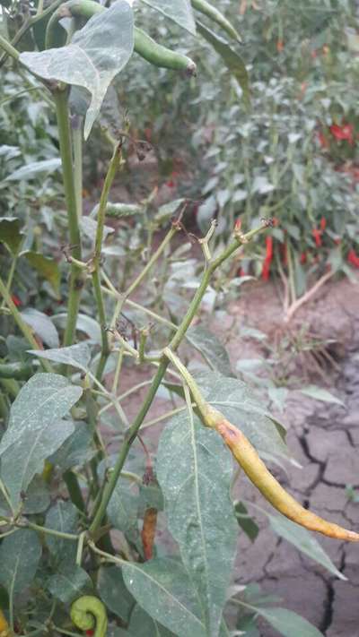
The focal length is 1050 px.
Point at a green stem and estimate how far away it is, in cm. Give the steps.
Position in the image: (161, 373)
Opposite edges: (89, 531), (264, 225)
Span in the image = sqrt((264 - 89)^2 + (531 - 225)^2) = 353 px
Real span ≈ 19.4 cm
Depth = focal length * real span / span in the image = 1050 * 19.4 / 353 = 57.7 cm
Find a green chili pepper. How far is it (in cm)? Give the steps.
Position in the image: (161, 54)
Opposite edges: (135, 39), (195, 72)
Span in the image = sqrt((195 - 135)^2 + (72 - 39)^2) = 68 px
Real span ≈ 4.0 cm
Depth = focal length * real span / span in the image = 1050 * 4.0 / 68 = 61.8 cm
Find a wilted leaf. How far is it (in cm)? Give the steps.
Position in the image: (228, 58)
Opposite edges: (197, 20), (249, 102)
Span in the image = sqrt((249 - 197)^2 + (102 - 20)^2) = 97 px
Real span ≈ 6.7 cm
Depth = focal length * real span / span in the image = 1050 * 6.7 / 97 = 72.5 cm
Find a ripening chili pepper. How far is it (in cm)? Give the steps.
Position in the image: (149, 531)
Opposite edges: (146, 559), (151, 507)
Span in the image = sqrt((151 - 146)^2 + (559 - 507)^2) = 52 px
Real span ≈ 3.6 cm
Depth = focal length * real span / span in the image = 1050 * 3.6 / 52 = 72.7 cm
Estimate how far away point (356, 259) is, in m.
1.858
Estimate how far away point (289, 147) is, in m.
1.778
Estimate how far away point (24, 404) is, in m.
0.588
